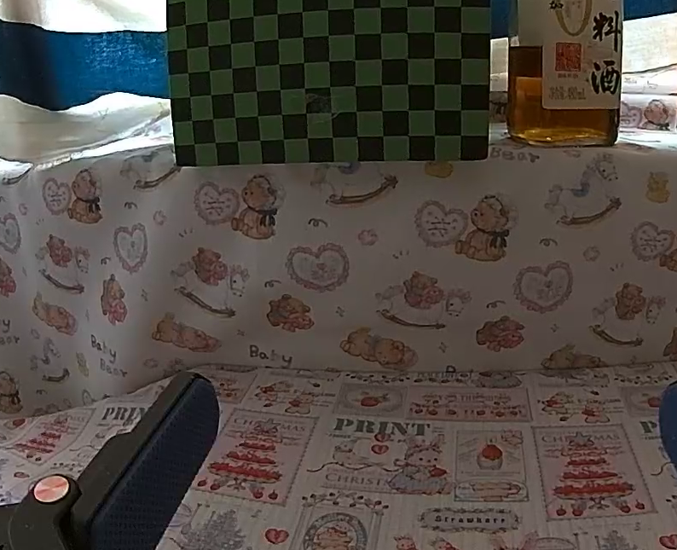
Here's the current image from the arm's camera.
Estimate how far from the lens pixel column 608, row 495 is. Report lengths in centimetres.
About 21.2 centimetres from the camera.
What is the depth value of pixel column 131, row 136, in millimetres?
354 millimetres.
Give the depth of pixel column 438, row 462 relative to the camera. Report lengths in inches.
The depth is 10.0 inches.
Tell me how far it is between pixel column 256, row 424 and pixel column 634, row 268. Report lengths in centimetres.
About 24.7 centimetres.
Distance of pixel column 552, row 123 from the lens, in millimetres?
275 millimetres.
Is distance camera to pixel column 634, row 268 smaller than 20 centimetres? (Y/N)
N
